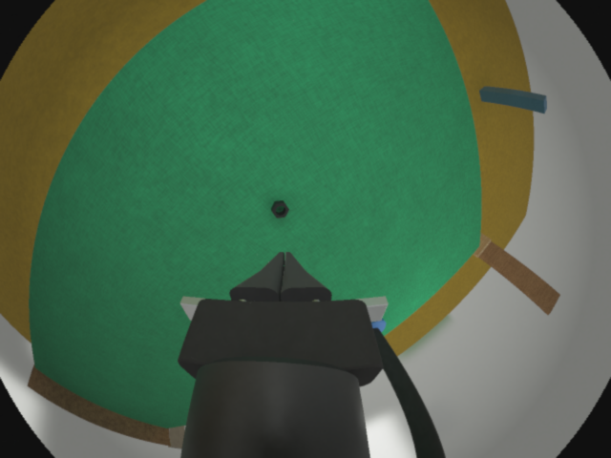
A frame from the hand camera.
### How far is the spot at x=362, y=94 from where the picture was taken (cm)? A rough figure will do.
23

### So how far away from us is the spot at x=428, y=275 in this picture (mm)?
477

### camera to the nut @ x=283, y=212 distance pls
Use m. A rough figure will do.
0.27

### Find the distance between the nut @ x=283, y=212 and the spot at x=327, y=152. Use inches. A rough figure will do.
4

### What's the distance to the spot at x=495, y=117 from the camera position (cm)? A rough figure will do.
148

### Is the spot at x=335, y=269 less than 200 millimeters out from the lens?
no

